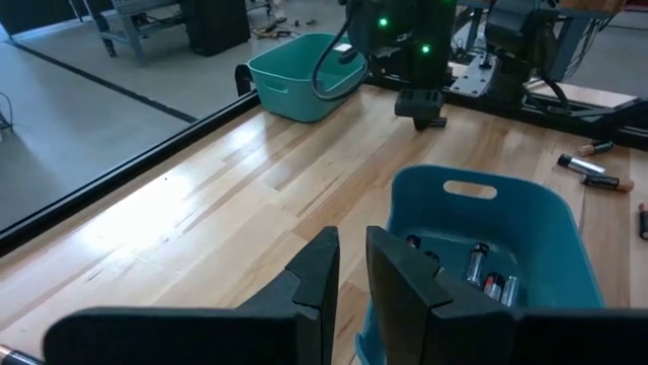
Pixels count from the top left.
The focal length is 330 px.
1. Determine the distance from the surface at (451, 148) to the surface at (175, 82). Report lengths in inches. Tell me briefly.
About 115.7 inches, straight-line.
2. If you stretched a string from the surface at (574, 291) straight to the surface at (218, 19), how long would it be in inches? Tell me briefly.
That's roughly 143.7 inches.
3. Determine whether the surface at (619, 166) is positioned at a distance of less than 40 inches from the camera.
Yes.
